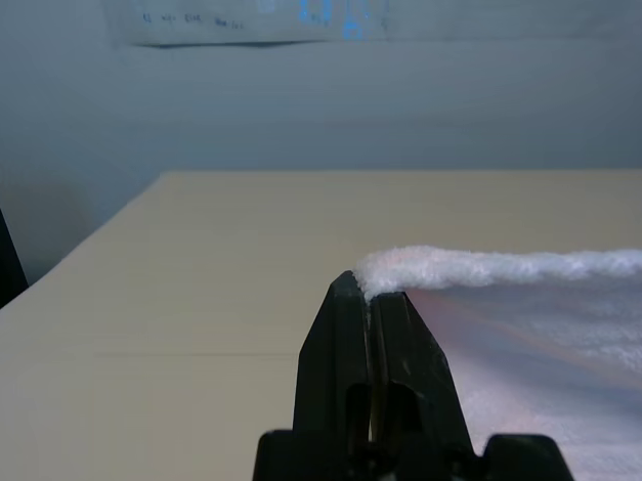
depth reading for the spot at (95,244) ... 22.4 inches
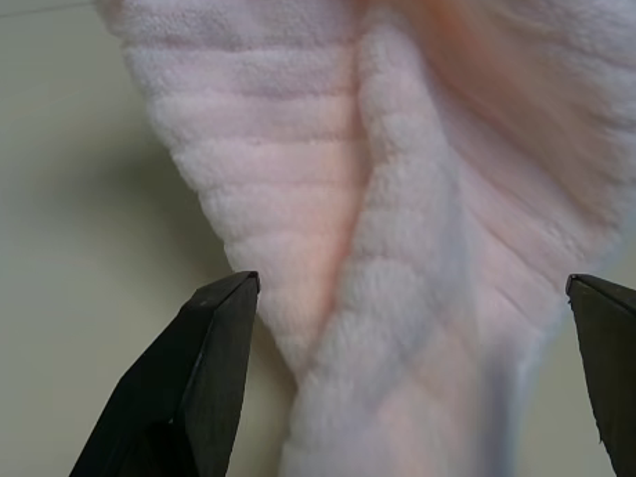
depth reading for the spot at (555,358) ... 6.8 inches
